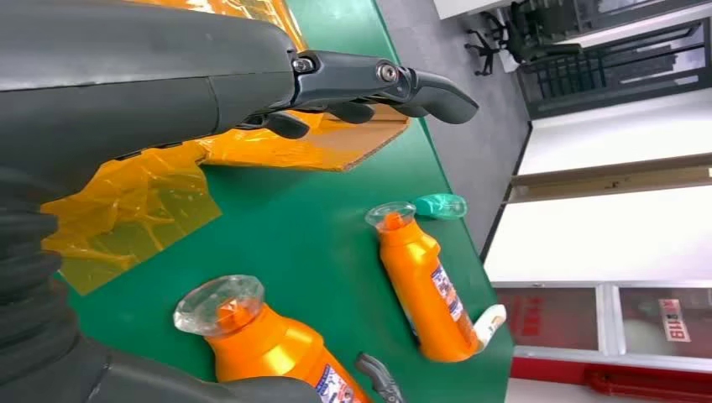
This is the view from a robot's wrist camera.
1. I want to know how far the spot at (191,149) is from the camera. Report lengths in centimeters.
It's about 27.4cm away.
